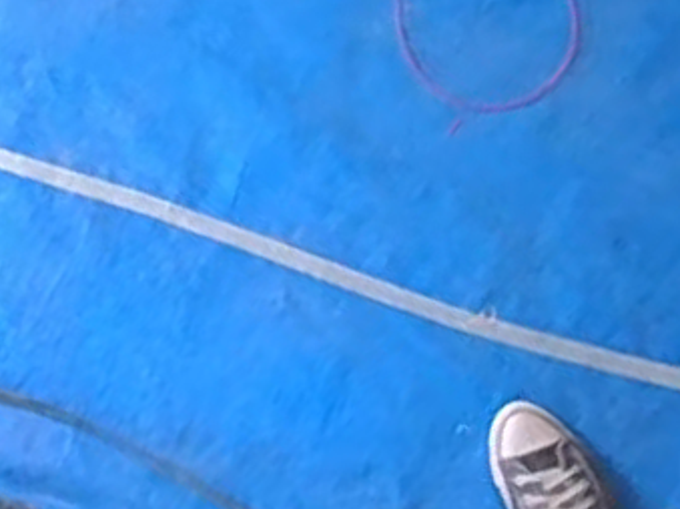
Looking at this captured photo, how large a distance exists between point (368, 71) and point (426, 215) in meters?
0.193

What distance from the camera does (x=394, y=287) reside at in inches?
58.40

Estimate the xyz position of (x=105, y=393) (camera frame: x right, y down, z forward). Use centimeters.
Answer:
(-27.7, 16.5, 144.6)

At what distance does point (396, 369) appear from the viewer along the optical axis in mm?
1463

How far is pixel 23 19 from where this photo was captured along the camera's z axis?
1492 mm

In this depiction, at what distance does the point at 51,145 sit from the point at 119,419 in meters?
0.346

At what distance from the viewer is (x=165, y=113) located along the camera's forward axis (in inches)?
58.74

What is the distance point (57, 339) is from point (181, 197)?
22.7 cm

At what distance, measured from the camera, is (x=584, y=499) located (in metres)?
1.405

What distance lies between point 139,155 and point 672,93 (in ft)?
2.162

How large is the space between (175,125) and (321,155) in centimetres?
18.4

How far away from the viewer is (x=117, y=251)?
147.0cm

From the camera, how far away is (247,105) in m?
1.494

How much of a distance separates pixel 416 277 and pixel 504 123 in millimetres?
222

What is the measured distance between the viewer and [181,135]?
1489mm

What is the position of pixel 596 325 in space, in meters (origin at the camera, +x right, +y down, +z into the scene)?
(0.300, 0.082, 1.483)

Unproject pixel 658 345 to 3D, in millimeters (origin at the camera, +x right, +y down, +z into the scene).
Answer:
(371, 105, 1483)

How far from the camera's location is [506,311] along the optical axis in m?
1.485
